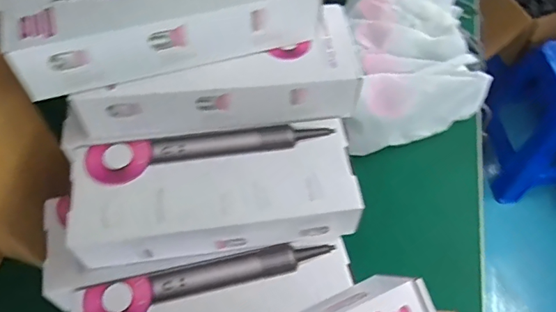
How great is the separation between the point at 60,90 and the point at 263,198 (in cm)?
26.4

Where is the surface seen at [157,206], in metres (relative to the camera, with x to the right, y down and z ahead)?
(-0.148, 0.062, 0.587)

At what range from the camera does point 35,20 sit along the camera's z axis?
0.521 m

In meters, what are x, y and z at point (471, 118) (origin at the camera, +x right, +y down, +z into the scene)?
(0.372, -0.072, 0.923)

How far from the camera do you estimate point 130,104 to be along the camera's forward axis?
593 mm

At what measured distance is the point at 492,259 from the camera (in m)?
1.647

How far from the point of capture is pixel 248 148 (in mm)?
620

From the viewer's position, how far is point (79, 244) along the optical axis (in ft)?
1.875

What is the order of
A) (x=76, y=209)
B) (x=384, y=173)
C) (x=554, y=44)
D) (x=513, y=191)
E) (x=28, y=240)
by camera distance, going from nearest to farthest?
(x=76, y=209) < (x=28, y=240) < (x=384, y=173) < (x=554, y=44) < (x=513, y=191)

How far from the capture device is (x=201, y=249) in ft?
2.010

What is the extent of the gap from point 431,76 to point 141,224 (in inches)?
21.36

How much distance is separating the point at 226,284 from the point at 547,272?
143.9cm

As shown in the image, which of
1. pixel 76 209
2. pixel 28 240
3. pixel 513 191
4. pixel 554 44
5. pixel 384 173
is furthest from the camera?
pixel 513 191

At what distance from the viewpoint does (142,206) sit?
0.588m

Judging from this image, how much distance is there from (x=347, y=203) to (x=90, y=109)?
13.15 inches

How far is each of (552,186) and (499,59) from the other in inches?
19.35

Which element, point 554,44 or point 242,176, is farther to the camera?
point 554,44

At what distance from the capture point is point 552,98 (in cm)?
154.1

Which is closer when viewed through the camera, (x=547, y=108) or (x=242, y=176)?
(x=242, y=176)

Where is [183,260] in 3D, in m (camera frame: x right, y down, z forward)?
(-0.122, 0.134, 0.619)

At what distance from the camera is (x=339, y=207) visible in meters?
0.585

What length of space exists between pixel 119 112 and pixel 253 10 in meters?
0.208

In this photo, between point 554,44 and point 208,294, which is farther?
point 554,44
